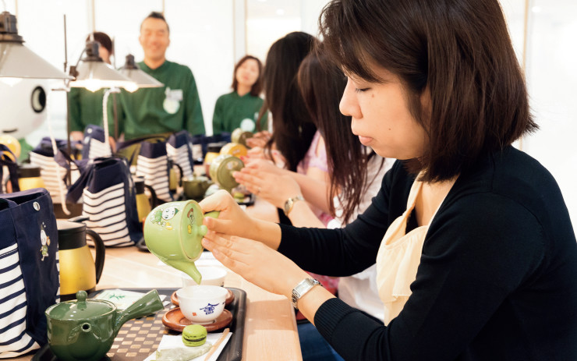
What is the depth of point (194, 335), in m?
0.945
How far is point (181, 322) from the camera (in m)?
1.041
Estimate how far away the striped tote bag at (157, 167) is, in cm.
235.7
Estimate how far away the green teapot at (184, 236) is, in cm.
101.7
